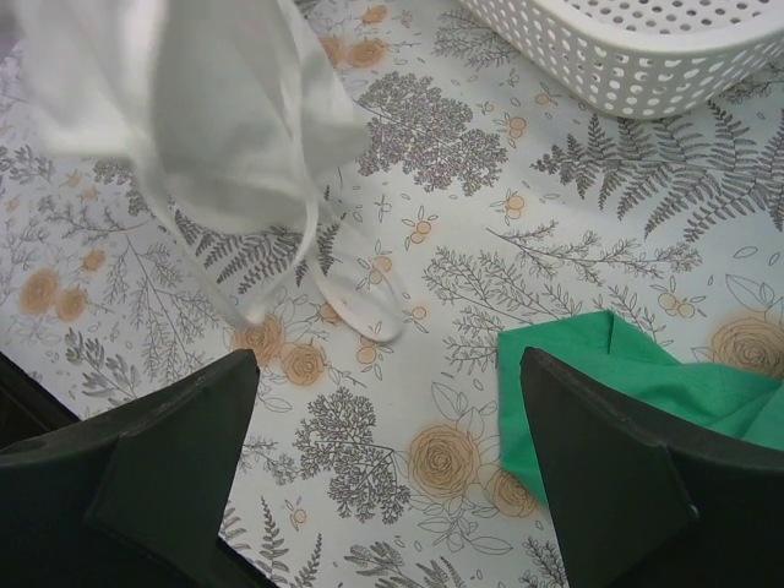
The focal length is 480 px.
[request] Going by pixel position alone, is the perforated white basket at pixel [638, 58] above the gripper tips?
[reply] Yes.
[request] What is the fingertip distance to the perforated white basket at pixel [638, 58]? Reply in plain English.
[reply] Distance from the fingertips to the perforated white basket at pixel [638, 58]: 19cm.
